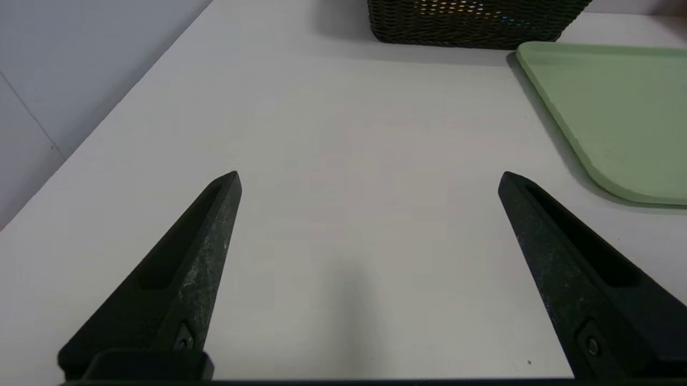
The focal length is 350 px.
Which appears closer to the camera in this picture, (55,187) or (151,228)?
(151,228)

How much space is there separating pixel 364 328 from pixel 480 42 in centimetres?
38.6

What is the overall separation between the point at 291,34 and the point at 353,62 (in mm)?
112

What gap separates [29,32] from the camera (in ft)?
0.866

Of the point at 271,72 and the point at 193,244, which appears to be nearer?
the point at 193,244

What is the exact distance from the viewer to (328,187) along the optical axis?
27.2 cm

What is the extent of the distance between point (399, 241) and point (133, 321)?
0.625 ft

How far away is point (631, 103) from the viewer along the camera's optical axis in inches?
13.96

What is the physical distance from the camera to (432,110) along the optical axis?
0.344 m

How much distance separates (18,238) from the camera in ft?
0.774

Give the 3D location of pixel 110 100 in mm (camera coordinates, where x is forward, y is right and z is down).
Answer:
(357, -239, -94)

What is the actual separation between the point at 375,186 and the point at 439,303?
0.102 m

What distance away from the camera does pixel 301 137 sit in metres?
0.313

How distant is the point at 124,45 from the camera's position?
14.49 inches

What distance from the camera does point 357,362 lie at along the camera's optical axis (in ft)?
0.607

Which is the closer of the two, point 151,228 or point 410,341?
point 410,341

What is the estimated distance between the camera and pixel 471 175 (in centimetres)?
28.3

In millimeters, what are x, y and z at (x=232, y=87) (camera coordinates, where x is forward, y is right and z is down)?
(369, -115, -110)

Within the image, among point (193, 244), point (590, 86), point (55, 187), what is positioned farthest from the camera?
point (590, 86)

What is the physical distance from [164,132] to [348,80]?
195 mm

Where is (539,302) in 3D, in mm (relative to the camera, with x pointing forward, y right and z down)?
(209, 121, 68)

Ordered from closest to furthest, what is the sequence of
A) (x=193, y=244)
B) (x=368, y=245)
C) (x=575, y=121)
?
(x=193, y=244), (x=368, y=245), (x=575, y=121)

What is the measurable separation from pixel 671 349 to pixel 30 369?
259mm
